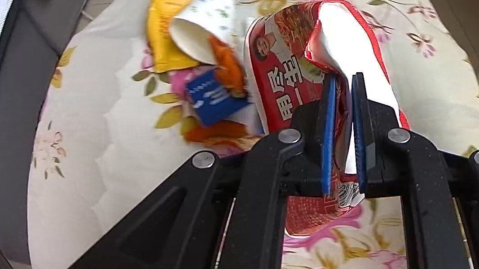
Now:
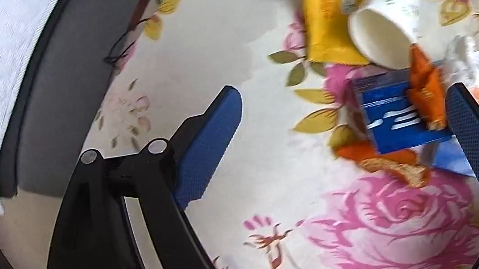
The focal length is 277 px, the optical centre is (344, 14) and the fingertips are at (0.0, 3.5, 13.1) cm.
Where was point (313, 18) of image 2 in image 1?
[155, 41]
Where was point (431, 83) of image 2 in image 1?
[226, 61]
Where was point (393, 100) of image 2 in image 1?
[209, 83]
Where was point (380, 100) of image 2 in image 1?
[199, 85]
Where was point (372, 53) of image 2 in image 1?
[199, 55]
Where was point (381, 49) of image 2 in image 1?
[205, 50]
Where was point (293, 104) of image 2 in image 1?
[151, 109]
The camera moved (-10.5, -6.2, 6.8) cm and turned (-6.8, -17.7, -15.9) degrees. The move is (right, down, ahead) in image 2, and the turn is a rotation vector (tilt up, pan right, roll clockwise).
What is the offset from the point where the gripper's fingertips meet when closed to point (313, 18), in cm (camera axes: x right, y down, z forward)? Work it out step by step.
Same point in image 1: (155, 41)
Lens distortion: too large to triangulate
Estimated depth ≈ 28.0 cm
Right of the camera = (x - centre x) · depth / focal length = (313 - 344) · 28.0 / 277 = -3.1 cm
Down from the camera = (y - centre y) · depth / focal length = (18 - 14) · 28.0 / 277 = 0.4 cm
Offset = (right, down, depth) - fingertips = (-3.1, 0.4, 28.0) - (0.0, 3.5, 13.1) = (-3.1, -3.1, 14.9) cm
Is that point where the fingertips would close? no
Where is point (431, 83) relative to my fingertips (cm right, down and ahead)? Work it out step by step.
Same point in image 1: (226, 61)
Lens distortion: too large to triangulate
Estimated depth ≈ 20.3 cm
Right of the camera ≈ 6.8 cm
Down from the camera ≈ 5.4 cm
Offset = (right, down, depth) - fingertips = (6.8, 5.4, 20.3) - (0.0, 3.5, 13.1) = (6.8, 1.9, 7.2) cm
Is that point where the fingertips would close? no
